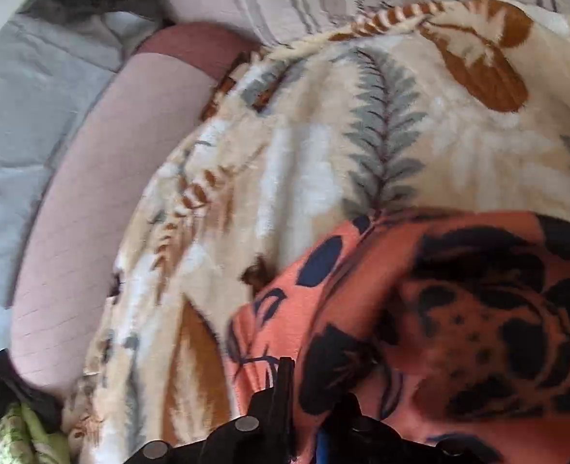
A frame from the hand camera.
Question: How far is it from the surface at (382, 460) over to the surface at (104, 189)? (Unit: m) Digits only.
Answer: 0.448

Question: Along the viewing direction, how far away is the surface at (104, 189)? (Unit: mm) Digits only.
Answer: 375

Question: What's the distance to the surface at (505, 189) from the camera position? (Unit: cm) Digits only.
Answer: 11.9

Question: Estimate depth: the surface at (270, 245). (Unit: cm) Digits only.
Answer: 20.0

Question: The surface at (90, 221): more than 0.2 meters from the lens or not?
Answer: yes

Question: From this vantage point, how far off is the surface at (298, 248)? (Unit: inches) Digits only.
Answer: 7.5

